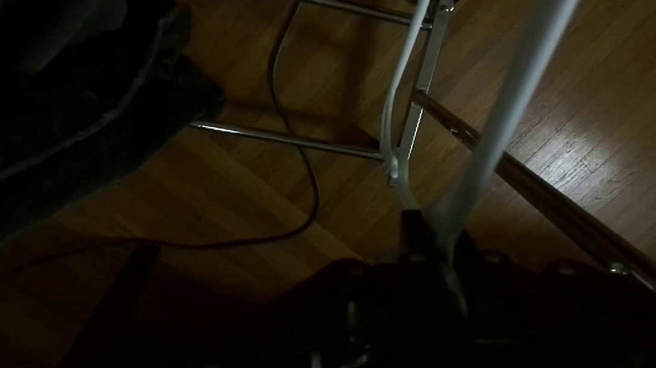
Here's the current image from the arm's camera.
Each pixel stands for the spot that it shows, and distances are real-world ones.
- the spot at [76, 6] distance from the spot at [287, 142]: 38.9cm
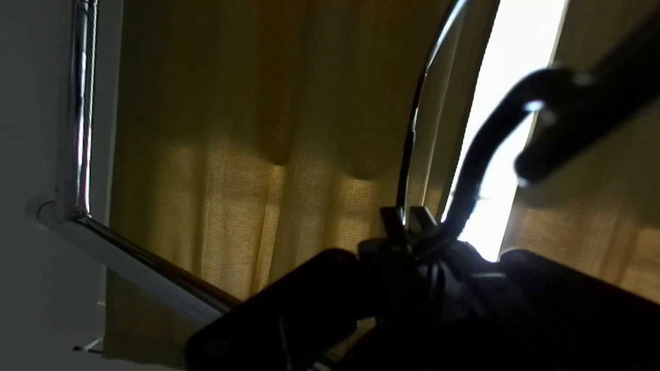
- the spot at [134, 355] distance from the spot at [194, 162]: 58.5cm
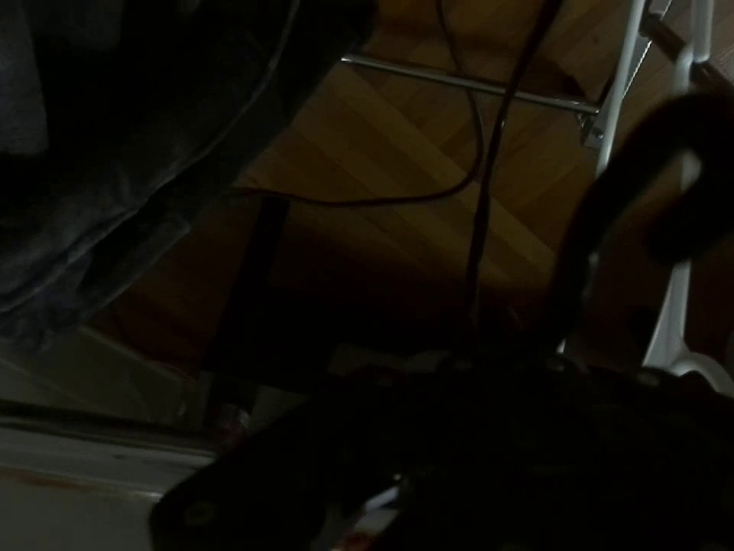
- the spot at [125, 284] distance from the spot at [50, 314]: 7.0cm
